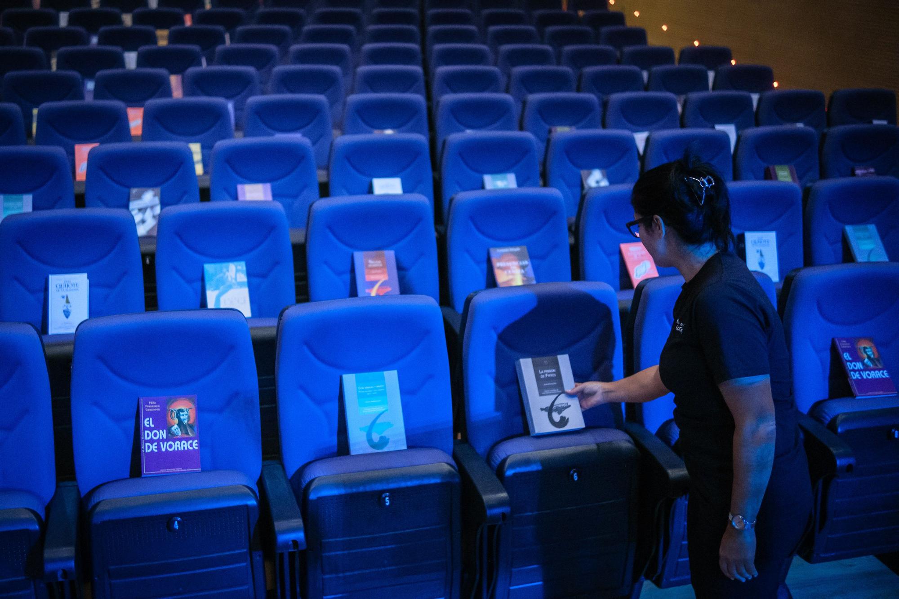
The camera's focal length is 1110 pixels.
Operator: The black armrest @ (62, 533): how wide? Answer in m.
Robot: ~0.07m.
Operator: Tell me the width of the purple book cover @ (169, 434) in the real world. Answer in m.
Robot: ~0.15m.
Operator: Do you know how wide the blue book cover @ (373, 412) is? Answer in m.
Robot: ~0.15m.
